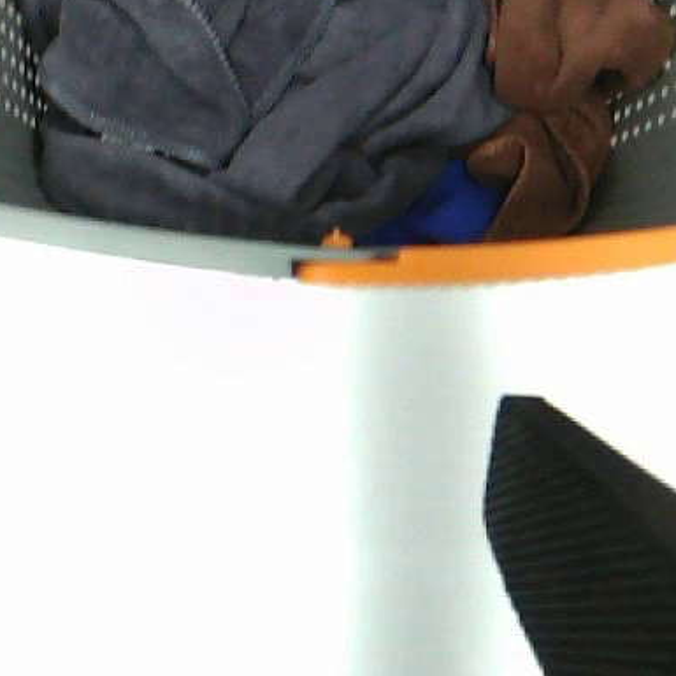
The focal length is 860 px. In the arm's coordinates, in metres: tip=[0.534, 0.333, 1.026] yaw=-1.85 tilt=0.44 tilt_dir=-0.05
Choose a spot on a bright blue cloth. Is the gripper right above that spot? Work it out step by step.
Bright blue cloth: pixel (452, 211)
Going straight down, the gripper lands at: (274, 338)
Error right in the picture: about 0.070 m
Error up in the picture: about 0.056 m
Picture right, in the arm's axes = (cos(yaw), sin(yaw)) = (cos(-1.85), sin(-1.85)) = (-0.276, -0.961)
Picture up, in the arm's axes = (-sin(yaw), cos(yaw)) = (0.961, -0.276)
Move = error right * picture right + error up * picture up = 0.070 * (-0.276, -0.961) + 0.056 * (0.961, -0.276) = (0.034, -0.083) m
New position = tip + move = (0.534, 0.333) + (0.034, -0.083) = (0.568, 0.250) m
Distance to move = sqrt(0.034^2 + (-0.083)^2) = 0.090 m
Lined up (within 0.02 m)? 0.090 >= 0.02, so no
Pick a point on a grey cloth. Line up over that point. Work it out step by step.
Grey cloth: pixel (246, 62)
Going straight down, the gripper lands at: (274, 338)
Error right in the picture: about -0.012 m
Error up in the picture: about 0.118 m
Picture right, in the arm's axes = (cos(yaw), sin(yaw)) = (cos(-1.85), sin(-1.85)) = (-0.276, -0.961)
Picture up, in the arm's axes = (-sin(yaw), cos(yaw)) = (0.961, -0.276)
Move = error right * picture right + error up * picture up = -0.012 * (-0.276, -0.961) + 0.118 * (0.961, -0.276) = (0.117, -0.021) m
New position = tip + move = (0.534, 0.333) + (0.117, -0.021) = (0.651, 0.312) m
Distance to move = sqrt(0.117^2 + (-0.021)^2) = 0.119 m
Already lined up (within 0.02 m)? 0.119 >= 0.02, so no
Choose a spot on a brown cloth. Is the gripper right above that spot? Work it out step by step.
Brown cloth: pixel (562, 9)
Going straight down, the gripper lands at: (274, 338)
Error right in the picture: about 0.107 m
Error up in the picture: about 0.130 m
Picture right, in the arm's axes = (cos(yaw), sin(yaw)) = (cos(-1.85), sin(-1.85)) = (-0.276, -0.961)
Picture up, in the arm's axes = (-sin(yaw), cos(yaw)) = (0.961, -0.276)
Move = error right * picture right + error up * picture up = 0.107 * (-0.276, -0.961) + 0.130 * (0.961, -0.276) = (0.095, -0.139) m
New position = tip + move = (0.534, 0.333) + (0.095, -0.139) = (0.629, 0.194) m
Distance to move = sqrt(0.095^2 + (-0.139)^2) = 0.168 m
Lined up (within 0.02 m)? 0.168 >= 0.02, so no
